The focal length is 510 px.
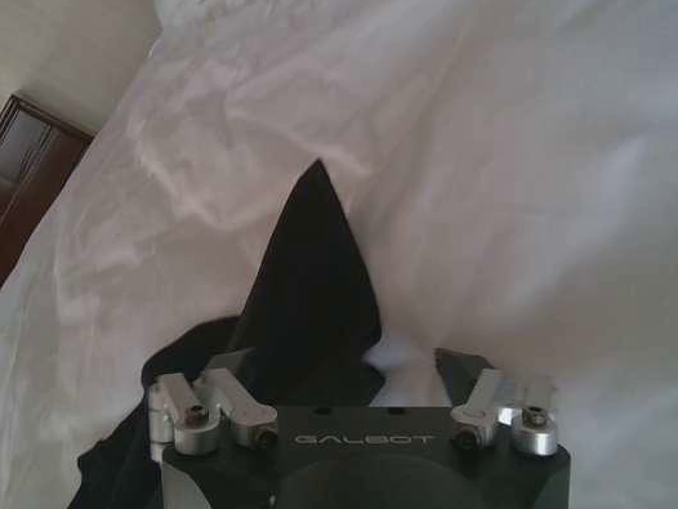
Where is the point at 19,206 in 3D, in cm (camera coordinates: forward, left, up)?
(251.0, 163.0, 24.4)

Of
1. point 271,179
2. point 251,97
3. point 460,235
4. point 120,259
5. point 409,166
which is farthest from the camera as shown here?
point 120,259

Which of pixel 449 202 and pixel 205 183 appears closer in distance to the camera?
pixel 449 202

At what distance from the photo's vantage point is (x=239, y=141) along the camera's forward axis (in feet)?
1.53

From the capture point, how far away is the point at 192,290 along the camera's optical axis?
426 mm

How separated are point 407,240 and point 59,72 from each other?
10.393 ft

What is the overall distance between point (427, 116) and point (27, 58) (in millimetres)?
3148

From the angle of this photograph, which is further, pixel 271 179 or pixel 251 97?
pixel 251 97

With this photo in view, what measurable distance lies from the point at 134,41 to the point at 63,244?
2.45 metres

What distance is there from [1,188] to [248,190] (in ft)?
8.54

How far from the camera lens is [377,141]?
0.32 metres

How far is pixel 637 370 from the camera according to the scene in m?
0.16

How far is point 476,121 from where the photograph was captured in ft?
0.81

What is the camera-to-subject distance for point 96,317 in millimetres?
577

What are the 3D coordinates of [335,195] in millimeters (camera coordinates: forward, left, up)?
(318, 2, 38)

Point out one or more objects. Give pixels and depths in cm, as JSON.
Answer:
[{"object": "pointed black sleeve", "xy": [316, 271], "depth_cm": 27.3}]

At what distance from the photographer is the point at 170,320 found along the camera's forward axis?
16.99 inches

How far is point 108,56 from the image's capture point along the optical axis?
286.6 cm
